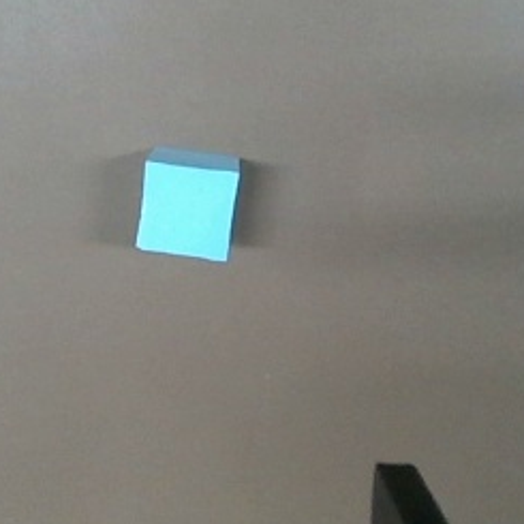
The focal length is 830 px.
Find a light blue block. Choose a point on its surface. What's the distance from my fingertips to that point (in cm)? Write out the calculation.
Where the fingertips would meet: at (130, 510), depth ≈ 16.4 cm
Light blue block: at (187, 187), depth ≈ 52.0 cm
Forward = object depth − fingertip depth = 52.0 − 16.4 = 35.6 cm
Right of the fingertips ≈ 1.3 cm
Down from the fingertips ≈ -6.9 cm
Straight-line distance = √(forward² + right² + down²) = √(35.6² + 1.3² + (-6.9)²) = 36.3 cm
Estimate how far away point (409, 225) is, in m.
0.587
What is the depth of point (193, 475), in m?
0.627
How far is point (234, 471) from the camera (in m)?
0.625
